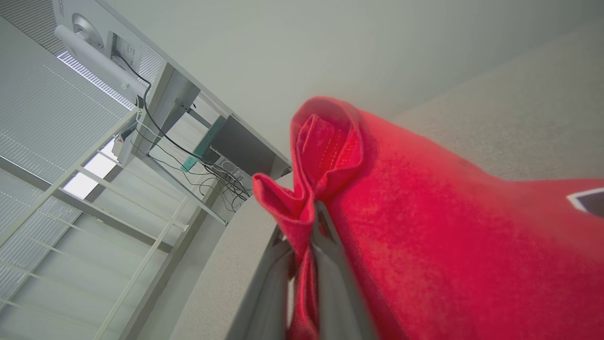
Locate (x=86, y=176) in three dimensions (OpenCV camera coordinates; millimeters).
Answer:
(-1981, -123, 2095)

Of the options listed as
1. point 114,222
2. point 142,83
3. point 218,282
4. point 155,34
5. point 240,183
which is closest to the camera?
point 218,282

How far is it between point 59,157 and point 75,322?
1385mm

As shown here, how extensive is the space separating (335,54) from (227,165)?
1207 mm

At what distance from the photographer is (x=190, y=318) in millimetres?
416

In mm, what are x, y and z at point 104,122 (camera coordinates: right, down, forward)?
(-1944, -668, 2252)

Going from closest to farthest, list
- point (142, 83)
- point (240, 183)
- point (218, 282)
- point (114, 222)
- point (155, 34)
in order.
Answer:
point (218, 282) → point (155, 34) → point (142, 83) → point (240, 183) → point (114, 222)

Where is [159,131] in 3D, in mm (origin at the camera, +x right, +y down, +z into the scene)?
(-722, -297, 1175)

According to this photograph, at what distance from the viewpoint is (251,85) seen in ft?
2.269

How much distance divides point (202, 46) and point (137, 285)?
2.283 m

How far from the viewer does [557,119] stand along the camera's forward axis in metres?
0.158

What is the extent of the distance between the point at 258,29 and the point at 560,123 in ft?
1.971

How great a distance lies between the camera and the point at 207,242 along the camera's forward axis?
1.971 meters

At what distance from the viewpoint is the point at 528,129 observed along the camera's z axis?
0.170m

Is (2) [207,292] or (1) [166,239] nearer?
(2) [207,292]

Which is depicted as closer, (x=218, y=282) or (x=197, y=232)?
(x=218, y=282)

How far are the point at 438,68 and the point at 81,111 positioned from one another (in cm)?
294.1

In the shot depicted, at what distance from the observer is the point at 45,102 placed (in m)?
1.977

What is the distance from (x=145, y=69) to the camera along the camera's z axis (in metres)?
0.972

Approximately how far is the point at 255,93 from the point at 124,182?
225.7 cm

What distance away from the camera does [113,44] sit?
911 mm

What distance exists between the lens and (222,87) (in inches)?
28.53

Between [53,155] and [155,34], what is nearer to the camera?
[155,34]
